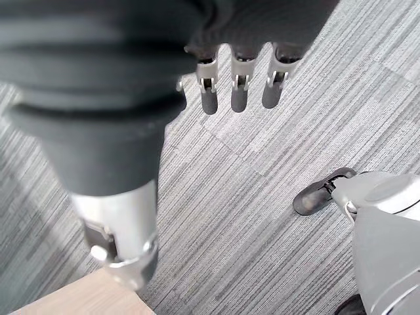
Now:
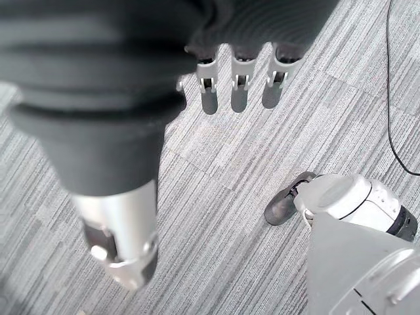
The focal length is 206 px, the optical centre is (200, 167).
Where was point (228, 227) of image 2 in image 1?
[255, 211]
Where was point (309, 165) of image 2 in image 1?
[349, 160]
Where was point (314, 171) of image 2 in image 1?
[354, 168]
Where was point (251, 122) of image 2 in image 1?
[292, 110]
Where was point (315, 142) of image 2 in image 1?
[359, 137]
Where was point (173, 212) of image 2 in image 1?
[204, 191]
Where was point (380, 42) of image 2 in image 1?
out of view
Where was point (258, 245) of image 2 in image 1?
[283, 232]
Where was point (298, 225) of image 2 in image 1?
[327, 219]
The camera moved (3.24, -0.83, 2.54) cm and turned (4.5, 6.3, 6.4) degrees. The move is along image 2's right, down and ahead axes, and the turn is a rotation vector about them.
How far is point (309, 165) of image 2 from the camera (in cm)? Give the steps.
Match in image 1: (349, 160)
Lens distortion: small
With the camera's turn undone = (349, 160) rotated by (-4.5, -6.3, -6.4) degrees = (316, 162)
Disparity in x = 316 - 309 = 7 px, too small to triangulate
Depth: about 60.5 cm
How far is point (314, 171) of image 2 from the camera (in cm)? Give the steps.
Match in image 1: (354, 168)
Lens distortion: small
With the camera's turn undone = (354, 168) rotated by (-4.5, -6.3, -6.4) degrees = (321, 169)
Disparity in x = 321 - 314 = 7 px, too small to triangulate
Depth: about 60.1 cm
